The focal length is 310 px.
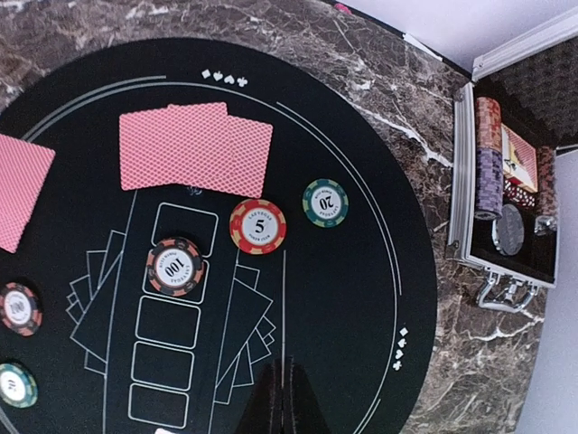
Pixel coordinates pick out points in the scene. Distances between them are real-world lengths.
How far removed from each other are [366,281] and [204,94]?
20.9 cm

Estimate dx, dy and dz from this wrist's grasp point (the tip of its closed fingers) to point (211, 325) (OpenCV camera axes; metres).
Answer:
(-0.052, 0.029, 0.124)

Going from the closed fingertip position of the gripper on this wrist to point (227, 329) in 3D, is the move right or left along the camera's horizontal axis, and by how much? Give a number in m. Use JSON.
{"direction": "left", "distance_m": 0.041}

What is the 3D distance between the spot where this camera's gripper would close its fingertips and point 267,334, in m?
0.14

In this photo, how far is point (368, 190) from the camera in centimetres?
26.6

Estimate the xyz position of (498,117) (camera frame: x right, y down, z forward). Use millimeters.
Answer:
(251, -114, 282)

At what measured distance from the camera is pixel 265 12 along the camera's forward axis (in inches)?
10.64

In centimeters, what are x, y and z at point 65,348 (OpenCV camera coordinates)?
(-16.7, 10.1, 18.5)

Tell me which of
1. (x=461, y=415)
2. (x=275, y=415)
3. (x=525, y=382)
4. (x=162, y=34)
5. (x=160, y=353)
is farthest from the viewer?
(x=525, y=382)

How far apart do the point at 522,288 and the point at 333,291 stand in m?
0.28

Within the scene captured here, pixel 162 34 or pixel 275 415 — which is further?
pixel 162 34

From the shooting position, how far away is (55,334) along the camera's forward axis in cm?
18.4

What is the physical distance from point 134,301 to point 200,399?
91 mm

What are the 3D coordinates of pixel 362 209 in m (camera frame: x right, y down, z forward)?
(0.071, -0.007, 0.262)

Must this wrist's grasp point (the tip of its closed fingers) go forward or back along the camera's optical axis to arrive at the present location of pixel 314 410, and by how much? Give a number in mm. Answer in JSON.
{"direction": "back", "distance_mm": 29}

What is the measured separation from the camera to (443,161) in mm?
299

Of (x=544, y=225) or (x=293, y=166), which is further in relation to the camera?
(x=544, y=225)

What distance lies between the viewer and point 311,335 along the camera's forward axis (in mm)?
235

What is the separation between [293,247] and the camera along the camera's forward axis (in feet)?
0.79

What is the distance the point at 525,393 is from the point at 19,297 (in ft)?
1.98

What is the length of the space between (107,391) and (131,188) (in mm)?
160

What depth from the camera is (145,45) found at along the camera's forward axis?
0.23 metres

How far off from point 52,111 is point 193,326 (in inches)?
8.49

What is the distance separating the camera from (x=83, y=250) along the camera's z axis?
20.0 centimetres

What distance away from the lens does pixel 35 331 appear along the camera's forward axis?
0.18m

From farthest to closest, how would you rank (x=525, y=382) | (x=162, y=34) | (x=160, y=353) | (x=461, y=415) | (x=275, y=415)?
(x=525, y=382), (x=461, y=415), (x=162, y=34), (x=160, y=353), (x=275, y=415)

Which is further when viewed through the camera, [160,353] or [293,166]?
[293,166]
